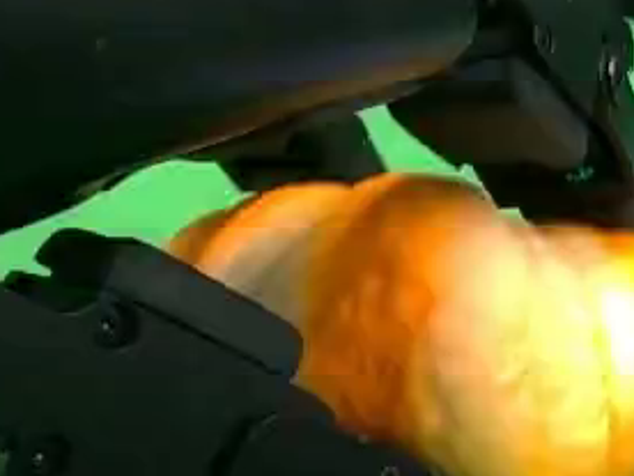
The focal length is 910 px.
Q: what is distance of the bread at (483,336) to the camera
Report lengths in inches. Roughly is fine. Just the number.
A: 5
Q: Determine whether the surface at (559,412) is positioned at a distance of less than 2 inches from the camera.
A: No
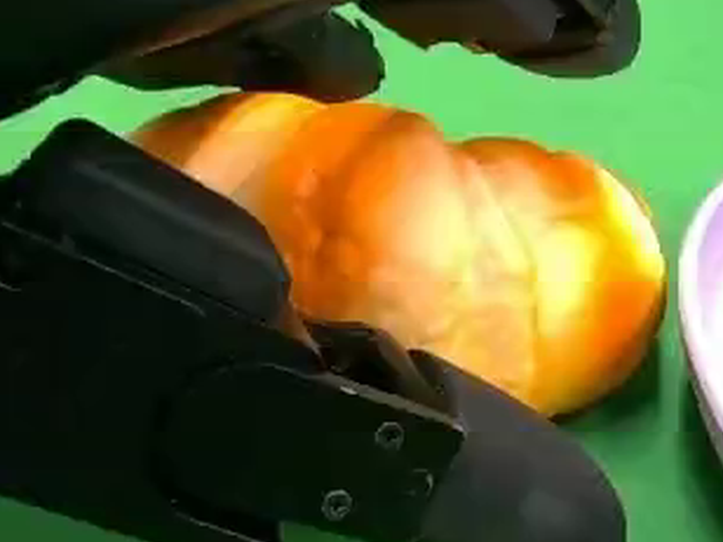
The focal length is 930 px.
Q: what is distance of the bread at (421,240) to the camera
Report lengths in inches. Roughly is fine. Just the number.
A: 5
Q: Determine whether the surface at (642,515) is positioned at a distance of less than 4 inches from the camera.
A: No
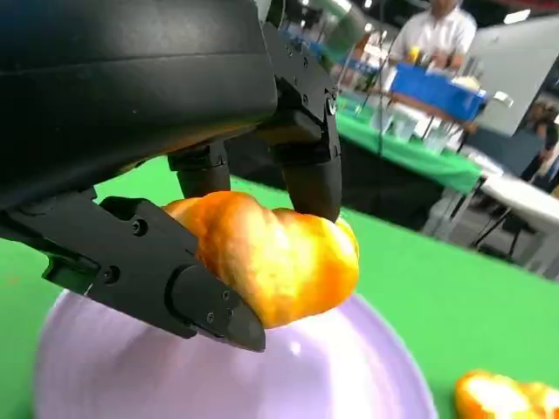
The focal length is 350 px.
Q: what is distance of the plate at (349,375) to the camera
Report lengths in inches. Roughly is fine. Just the number.
A: 8
Q: Determine whether the surface at (500,238) is positioned at a distance of less than 56 inches from the camera.
A: No
